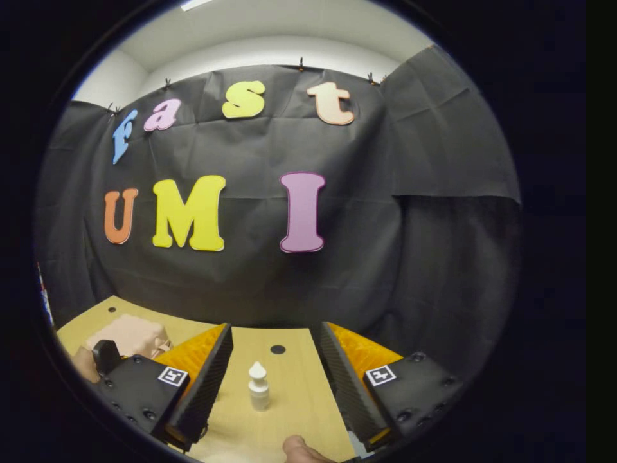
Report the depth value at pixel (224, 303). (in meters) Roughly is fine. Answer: It's roughly 0.74 m from the lens.
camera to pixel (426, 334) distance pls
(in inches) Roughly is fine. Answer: 24 in or so.
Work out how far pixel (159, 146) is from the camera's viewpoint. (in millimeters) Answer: It's about 683 mm away.
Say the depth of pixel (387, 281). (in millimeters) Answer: Maybe 821 mm.
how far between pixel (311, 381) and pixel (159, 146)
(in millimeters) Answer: The distance is about 1175 mm.
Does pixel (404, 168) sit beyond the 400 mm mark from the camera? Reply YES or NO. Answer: YES
